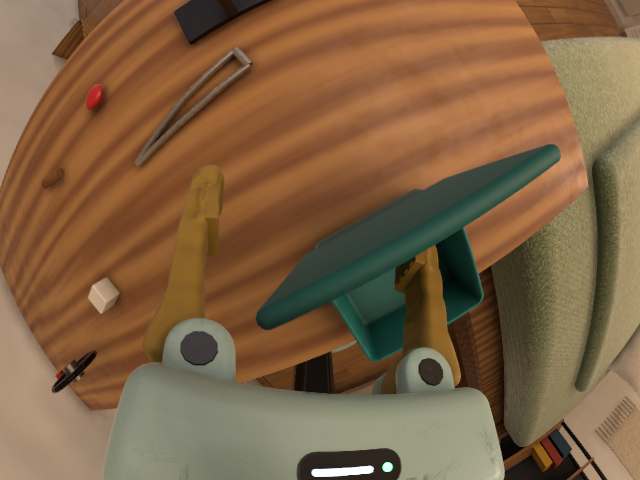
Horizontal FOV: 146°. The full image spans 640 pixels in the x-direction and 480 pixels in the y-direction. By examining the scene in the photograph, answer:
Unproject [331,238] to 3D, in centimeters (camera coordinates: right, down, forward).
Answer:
(1.1, -0.1, 23.9)

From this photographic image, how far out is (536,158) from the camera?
0.202 ft

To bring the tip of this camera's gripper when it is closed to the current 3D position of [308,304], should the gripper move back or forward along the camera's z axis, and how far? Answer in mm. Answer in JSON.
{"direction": "back", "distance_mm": 63}

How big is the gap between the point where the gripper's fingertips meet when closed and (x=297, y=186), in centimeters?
12.0

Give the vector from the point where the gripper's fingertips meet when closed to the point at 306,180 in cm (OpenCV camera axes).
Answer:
(-1.2, -4.4, 11.1)

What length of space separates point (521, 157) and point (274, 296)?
0.354 feet

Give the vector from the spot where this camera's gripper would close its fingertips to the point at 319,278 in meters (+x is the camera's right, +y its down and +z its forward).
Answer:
(0.002, 0.027, -0.061)

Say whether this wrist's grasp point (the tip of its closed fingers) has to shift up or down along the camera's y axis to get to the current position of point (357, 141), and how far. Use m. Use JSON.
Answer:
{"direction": "up", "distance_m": 0.083}

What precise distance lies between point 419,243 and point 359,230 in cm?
8.0

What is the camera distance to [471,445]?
0.035 m

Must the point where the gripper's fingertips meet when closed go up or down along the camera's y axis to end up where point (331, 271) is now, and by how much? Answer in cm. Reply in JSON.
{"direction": "down", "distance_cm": 2.5}

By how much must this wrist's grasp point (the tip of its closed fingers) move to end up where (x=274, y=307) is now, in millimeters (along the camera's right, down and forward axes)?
(-12, 36, -61)

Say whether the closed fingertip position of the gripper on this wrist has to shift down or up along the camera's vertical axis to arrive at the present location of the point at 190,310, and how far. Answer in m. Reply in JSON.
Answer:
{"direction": "down", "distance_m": 0.035}

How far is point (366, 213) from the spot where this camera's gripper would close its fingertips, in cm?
13.0

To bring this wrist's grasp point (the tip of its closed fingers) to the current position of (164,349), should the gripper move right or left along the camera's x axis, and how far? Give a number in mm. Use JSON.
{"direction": "left", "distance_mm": 35}

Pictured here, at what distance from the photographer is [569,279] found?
0.446 m

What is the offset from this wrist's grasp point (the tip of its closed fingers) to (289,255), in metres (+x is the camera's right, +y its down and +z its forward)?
(-0.031, 0.032, 0.130)

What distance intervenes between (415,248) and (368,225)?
7.9 cm

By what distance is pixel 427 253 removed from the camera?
114 mm

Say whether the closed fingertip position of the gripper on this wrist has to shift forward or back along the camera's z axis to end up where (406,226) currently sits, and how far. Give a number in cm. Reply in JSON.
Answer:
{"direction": "back", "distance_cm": 5.7}
